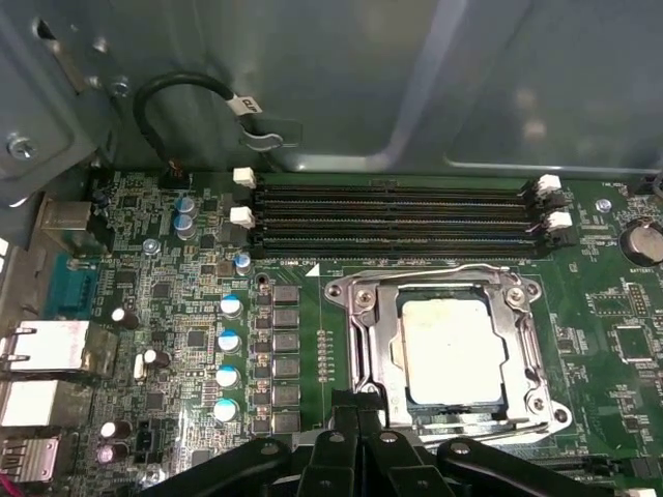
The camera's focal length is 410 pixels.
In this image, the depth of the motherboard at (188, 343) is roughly 172 millimeters.
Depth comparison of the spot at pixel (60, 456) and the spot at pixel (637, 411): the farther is the spot at pixel (637, 411).
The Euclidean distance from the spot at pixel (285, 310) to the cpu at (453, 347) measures 73 millimeters.
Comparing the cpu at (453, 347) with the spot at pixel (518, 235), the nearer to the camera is the cpu at (453, 347).
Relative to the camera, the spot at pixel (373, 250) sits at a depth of 197 millimeters.
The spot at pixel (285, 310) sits 175 millimeters from the camera.
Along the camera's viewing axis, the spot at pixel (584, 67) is 156 millimeters out.
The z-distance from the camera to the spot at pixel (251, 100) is 168 millimeters.
